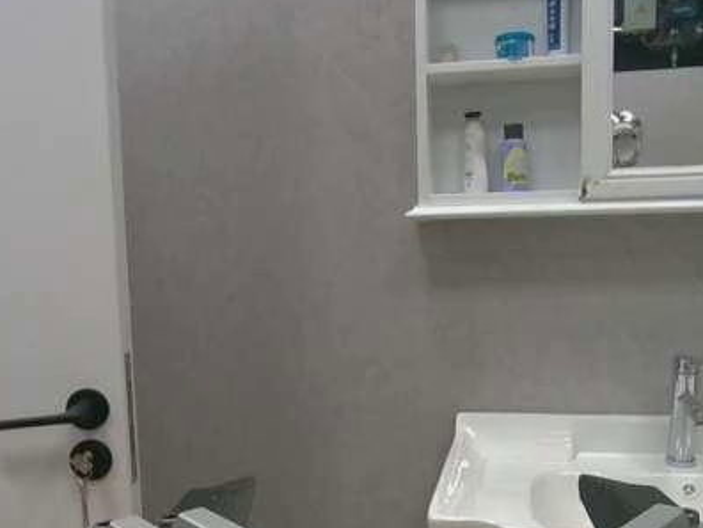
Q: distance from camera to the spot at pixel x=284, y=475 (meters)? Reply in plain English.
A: Somewhere near 1.41 metres.
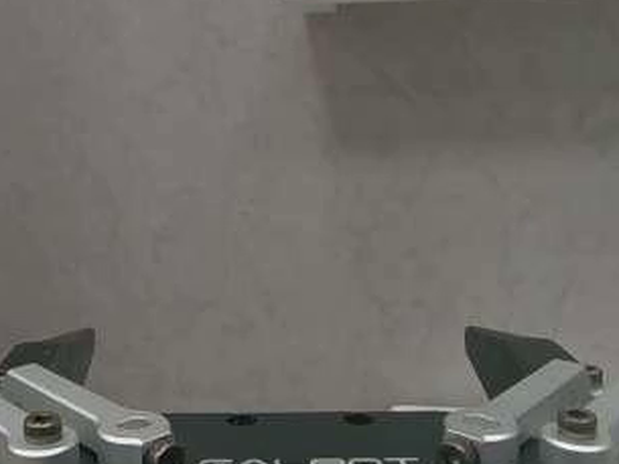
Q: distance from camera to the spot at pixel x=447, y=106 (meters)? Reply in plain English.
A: Somewhere near 0.70 metres.
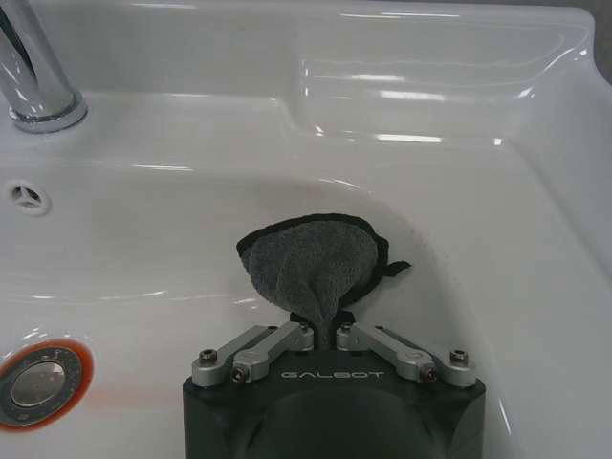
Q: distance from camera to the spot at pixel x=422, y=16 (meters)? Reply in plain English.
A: Somewhere near 0.26 metres.
